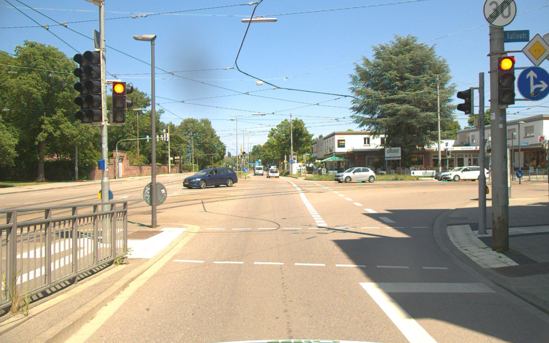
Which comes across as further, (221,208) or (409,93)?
(409,93)

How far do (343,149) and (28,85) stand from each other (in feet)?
157

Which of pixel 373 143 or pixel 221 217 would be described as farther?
pixel 373 143

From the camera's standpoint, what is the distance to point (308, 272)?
6974 millimetres

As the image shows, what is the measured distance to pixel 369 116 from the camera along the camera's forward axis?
70412 mm

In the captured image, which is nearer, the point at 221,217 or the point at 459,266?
the point at 459,266

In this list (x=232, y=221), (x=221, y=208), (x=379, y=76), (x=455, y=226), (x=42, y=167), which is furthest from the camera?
(x=379, y=76)

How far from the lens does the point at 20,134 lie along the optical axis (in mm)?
46259

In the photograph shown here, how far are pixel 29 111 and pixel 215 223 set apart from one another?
42534 mm

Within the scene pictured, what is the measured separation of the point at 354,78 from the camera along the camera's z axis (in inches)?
2589

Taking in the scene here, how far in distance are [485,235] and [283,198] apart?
13592mm

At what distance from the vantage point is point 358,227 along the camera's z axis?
1170 cm

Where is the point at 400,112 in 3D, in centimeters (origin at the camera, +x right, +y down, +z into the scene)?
(1525, -674, 5784)

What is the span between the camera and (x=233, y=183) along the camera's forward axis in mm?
36401

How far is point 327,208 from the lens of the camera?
17.1m

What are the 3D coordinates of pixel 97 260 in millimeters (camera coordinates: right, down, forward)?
(-2516, 1214, 6415)

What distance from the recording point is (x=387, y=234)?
10.7 meters

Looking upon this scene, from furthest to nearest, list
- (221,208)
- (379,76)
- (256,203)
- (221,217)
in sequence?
(379,76) > (256,203) > (221,208) > (221,217)

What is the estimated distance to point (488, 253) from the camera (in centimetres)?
820

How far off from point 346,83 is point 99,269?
62.1 metres

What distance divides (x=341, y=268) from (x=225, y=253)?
90.8 inches

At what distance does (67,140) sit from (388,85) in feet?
135

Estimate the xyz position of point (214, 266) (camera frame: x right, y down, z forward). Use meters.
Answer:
(-1.03, 1.47, 7.32)
